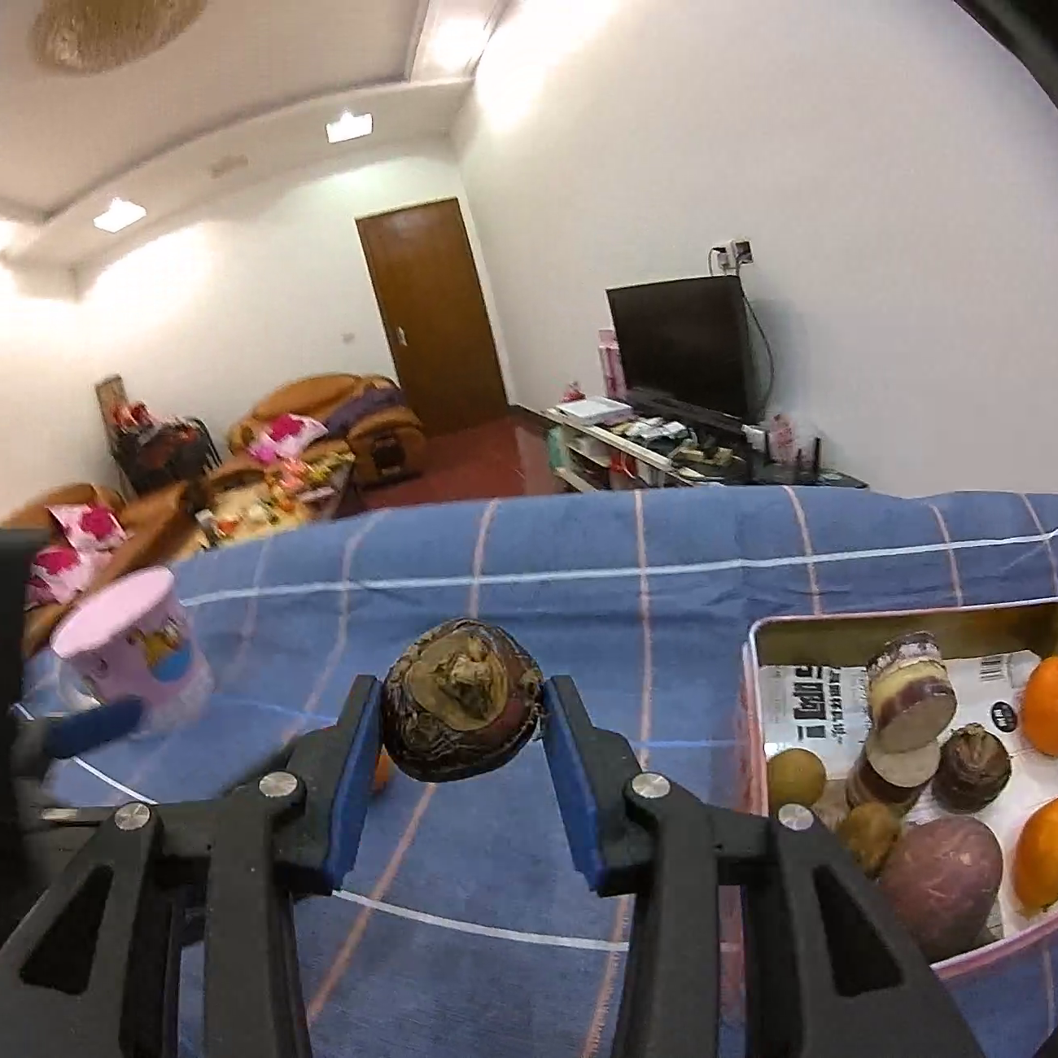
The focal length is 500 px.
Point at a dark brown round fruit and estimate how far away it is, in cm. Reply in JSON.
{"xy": [462, 701], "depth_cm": 10.6}
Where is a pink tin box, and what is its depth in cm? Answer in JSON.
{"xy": [751, 692], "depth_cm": 15.1}
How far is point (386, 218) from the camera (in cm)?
345.0
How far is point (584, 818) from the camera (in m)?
0.073
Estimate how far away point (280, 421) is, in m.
3.330
